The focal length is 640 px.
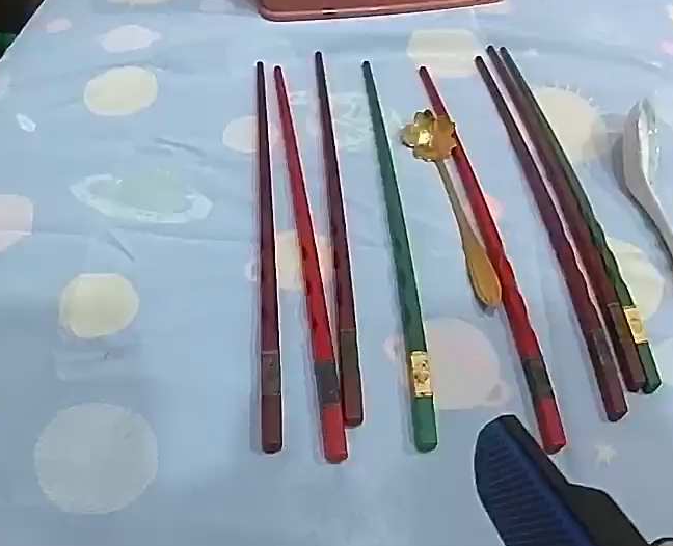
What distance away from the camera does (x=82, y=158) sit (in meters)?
0.317

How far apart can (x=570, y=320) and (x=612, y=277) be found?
32 millimetres

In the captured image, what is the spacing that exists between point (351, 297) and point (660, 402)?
0.468 feet

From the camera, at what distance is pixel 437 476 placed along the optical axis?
0.736ft

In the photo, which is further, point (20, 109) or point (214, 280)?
point (20, 109)

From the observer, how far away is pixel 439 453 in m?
0.230

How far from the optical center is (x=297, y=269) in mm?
280

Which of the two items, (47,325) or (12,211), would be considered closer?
(47,325)

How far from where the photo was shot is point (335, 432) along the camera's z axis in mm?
229

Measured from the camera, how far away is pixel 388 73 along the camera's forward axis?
0.372m

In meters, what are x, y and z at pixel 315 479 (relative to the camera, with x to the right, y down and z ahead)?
(-0.006, 0.074, 0.221)

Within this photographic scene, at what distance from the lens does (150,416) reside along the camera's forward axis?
23.2 cm

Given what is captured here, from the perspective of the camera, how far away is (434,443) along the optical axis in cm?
22.8

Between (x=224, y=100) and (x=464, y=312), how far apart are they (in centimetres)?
18.4

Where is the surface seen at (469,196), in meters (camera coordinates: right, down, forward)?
(0.067, -0.037, 0.310)

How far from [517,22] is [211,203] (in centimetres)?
26.5

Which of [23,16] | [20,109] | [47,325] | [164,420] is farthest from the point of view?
[23,16]

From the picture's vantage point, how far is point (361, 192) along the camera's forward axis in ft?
1.018

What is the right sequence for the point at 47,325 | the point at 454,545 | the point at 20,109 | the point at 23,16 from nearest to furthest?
the point at 454,545 → the point at 47,325 → the point at 20,109 → the point at 23,16

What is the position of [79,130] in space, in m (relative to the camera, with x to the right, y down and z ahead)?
(-0.143, -0.081, 0.332)

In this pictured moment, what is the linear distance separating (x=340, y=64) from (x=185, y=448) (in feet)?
0.824

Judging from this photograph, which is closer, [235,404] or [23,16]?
[235,404]

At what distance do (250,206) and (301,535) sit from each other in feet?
0.514
